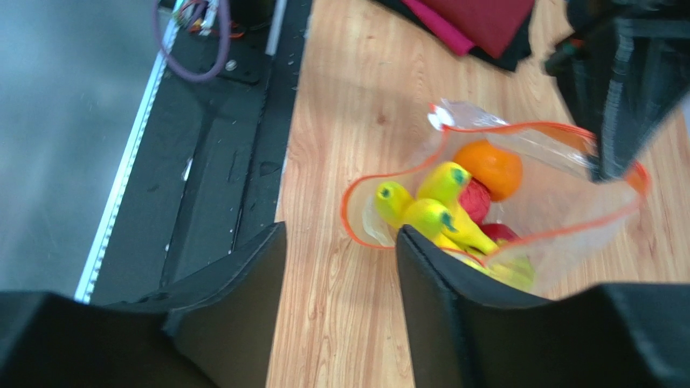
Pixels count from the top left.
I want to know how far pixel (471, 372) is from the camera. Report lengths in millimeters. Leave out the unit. 65
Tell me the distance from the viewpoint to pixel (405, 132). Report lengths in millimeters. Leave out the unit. 469
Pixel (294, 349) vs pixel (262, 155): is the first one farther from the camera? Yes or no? no
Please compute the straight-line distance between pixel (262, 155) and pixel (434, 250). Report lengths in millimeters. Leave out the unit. 331
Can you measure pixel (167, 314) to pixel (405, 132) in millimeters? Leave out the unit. 443
